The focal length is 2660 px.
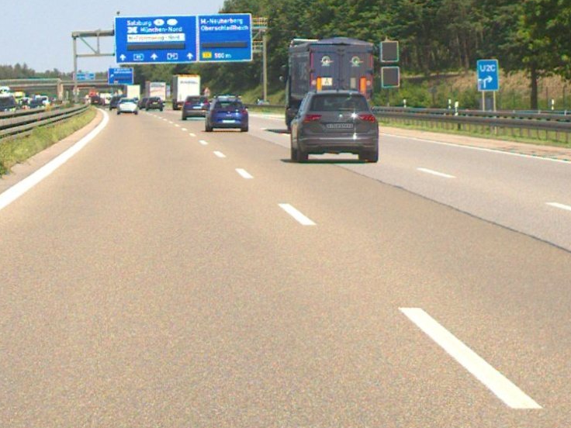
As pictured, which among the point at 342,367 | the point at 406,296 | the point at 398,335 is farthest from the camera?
the point at 406,296

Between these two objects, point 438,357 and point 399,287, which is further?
point 399,287

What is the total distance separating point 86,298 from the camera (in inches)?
745

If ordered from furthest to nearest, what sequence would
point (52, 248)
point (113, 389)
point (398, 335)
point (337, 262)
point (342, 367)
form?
point (52, 248) → point (337, 262) → point (398, 335) → point (342, 367) → point (113, 389)

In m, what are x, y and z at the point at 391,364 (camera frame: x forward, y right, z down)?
(14.60, 0.58, 0.82)

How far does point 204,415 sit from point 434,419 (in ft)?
3.54

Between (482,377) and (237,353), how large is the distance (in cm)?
171

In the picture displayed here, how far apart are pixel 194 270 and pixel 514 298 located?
11.9 feet

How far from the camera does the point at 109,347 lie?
51.0 feet

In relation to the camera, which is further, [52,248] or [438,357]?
[52,248]

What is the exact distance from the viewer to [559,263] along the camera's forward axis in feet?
76.5

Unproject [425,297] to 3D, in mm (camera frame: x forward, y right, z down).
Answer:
(19393, 1014, 599)

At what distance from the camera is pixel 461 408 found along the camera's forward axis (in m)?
12.8

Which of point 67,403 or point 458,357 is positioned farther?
point 458,357

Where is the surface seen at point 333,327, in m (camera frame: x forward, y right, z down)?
(16.92, 0.30, 0.72)

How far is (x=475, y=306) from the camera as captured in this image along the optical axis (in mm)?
18520

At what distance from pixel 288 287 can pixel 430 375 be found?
5885 millimetres

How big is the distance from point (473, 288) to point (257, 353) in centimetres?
490

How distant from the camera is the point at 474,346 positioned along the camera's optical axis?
15.6 m

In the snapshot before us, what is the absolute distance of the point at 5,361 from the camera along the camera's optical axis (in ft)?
48.0

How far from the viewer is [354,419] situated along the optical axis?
12280 millimetres

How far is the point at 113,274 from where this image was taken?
21374 mm

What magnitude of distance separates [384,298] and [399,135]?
38336 mm
